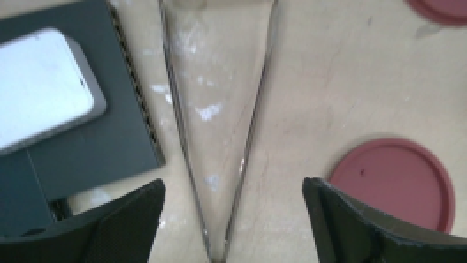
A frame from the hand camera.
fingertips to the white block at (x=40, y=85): 17 cm
